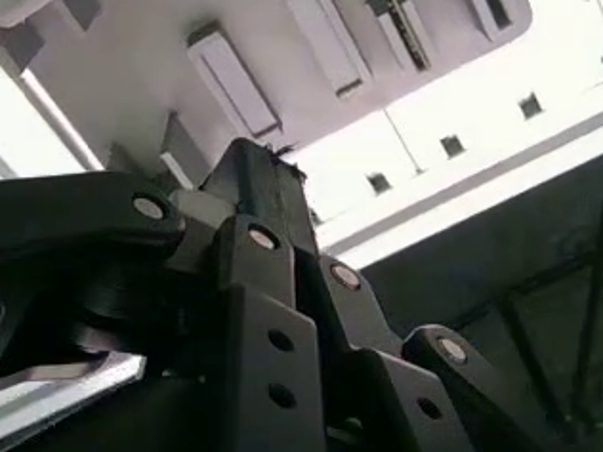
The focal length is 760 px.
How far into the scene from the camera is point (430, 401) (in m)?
0.099

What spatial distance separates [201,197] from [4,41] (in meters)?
0.209

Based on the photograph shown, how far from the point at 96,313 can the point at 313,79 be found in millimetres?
261

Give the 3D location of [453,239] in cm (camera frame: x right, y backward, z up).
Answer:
(26.5, -138.6, -2.4)

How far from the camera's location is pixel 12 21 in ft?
0.641

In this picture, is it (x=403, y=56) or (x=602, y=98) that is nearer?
(x=403, y=56)

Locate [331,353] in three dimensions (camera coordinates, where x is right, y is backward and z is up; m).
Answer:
(0.004, -0.112, -0.019)

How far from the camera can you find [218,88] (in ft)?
1.115

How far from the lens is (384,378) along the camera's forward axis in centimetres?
10.0

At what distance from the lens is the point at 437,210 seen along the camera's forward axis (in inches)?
15.85

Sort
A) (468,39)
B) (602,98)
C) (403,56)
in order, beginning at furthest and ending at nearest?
(602,98) → (468,39) → (403,56)

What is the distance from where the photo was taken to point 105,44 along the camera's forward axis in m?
0.336

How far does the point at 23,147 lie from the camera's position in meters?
0.368

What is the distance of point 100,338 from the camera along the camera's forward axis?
0.106m

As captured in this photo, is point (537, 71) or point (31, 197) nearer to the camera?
point (31, 197)

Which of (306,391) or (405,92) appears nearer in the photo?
(306,391)

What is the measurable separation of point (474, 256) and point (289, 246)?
4.328ft

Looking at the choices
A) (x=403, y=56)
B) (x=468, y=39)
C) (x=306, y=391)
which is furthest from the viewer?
(x=468, y=39)

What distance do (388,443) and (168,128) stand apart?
27.5cm

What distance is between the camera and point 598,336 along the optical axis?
1.530m

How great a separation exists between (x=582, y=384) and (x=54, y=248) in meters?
1.357

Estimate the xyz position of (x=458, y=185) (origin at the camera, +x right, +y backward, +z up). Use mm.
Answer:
(79, -399, 21)

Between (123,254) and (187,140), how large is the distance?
0.258m
